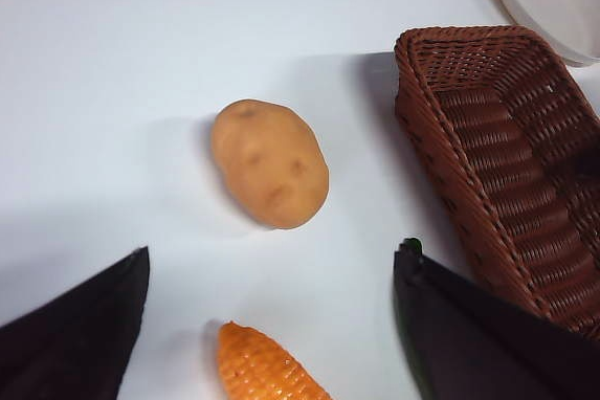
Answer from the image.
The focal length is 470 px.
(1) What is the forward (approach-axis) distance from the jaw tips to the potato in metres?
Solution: about 0.158 m
